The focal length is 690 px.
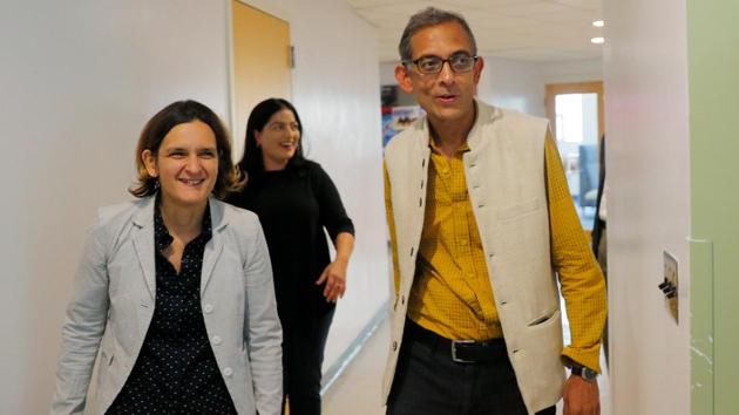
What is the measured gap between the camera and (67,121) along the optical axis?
1896 mm

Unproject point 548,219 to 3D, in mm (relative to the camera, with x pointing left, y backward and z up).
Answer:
(-400, -1546, -28)

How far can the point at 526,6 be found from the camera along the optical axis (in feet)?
17.4

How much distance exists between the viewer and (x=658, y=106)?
138cm

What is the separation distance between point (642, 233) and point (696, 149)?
1.83 ft

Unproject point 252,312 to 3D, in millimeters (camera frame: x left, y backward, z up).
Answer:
(289, -1711, -260)

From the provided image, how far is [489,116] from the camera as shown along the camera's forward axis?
1.61m

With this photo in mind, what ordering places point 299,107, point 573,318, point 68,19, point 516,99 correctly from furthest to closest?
point 516,99 → point 299,107 → point 68,19 → point 573,318

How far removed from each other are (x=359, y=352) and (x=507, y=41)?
4.05 metres

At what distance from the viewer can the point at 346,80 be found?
477 cm

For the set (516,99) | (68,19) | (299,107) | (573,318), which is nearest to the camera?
(573,318)

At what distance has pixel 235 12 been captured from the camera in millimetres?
2984

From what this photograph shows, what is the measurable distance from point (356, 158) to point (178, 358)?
11.4 ft

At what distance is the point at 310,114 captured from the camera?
393cm

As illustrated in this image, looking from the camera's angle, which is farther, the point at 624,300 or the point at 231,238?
the point at 624,300

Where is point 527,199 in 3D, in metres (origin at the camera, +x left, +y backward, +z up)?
(-0.35, -1.53, 0.02)

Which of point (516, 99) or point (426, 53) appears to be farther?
point (516, 99)

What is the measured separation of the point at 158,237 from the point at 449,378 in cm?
75

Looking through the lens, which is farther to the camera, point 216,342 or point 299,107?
point 299,107

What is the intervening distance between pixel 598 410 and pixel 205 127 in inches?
44.3

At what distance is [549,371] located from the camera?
61.0 inches

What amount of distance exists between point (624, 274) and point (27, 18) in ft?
5.90

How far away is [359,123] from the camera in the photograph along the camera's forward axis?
16.8 feet
